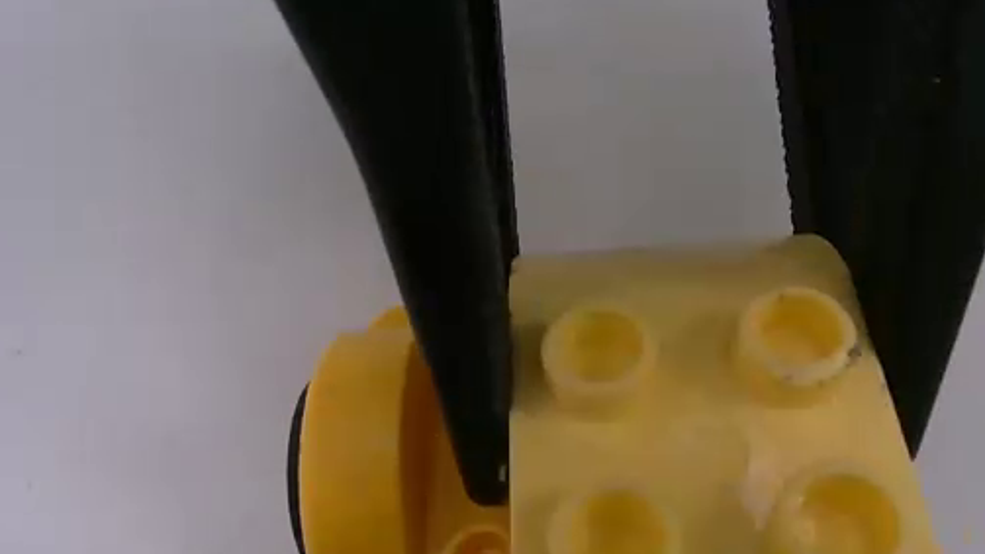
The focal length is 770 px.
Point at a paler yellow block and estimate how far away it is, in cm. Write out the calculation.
Position in the image: (723, 523)
Edge pixels: (511, 468), (910, 462)
Apparent size = √((910 − 511)² + (468 − 462)²) = 399 px
Real size ≈ 3.2 cm
Depth = focal length × real size / apparent size = 770 × 3.2 / 399 = 6.2 cm
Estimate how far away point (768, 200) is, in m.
0.139
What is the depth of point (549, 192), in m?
0.140
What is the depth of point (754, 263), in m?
0.073
